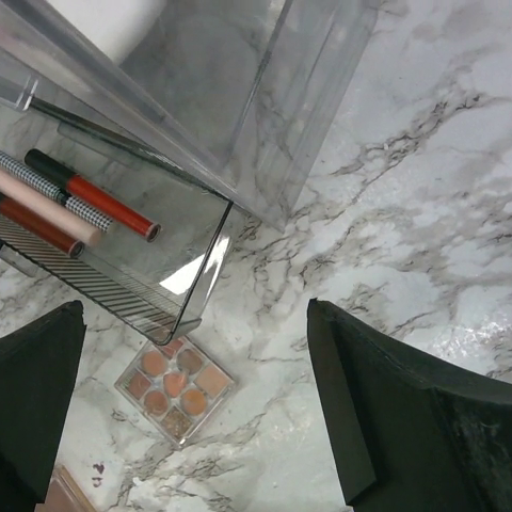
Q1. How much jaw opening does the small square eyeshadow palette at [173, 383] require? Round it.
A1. 7 cm.

